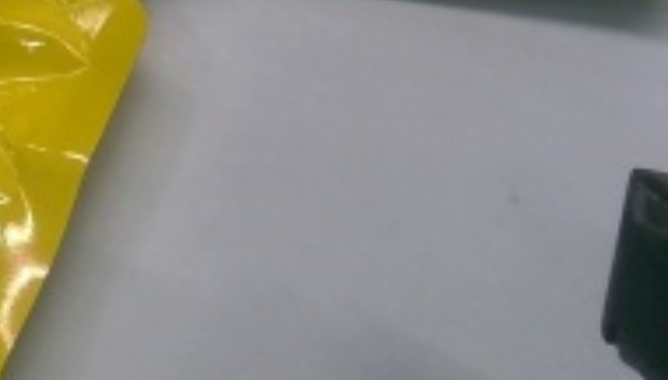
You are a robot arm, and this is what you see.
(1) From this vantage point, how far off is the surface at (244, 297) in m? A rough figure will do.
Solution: Around 0.14 m
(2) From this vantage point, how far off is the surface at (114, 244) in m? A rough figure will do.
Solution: Around 0.15 m
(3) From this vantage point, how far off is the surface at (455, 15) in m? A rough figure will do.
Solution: Around 0.18 m
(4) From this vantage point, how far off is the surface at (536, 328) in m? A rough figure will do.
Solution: Around 0.14 m
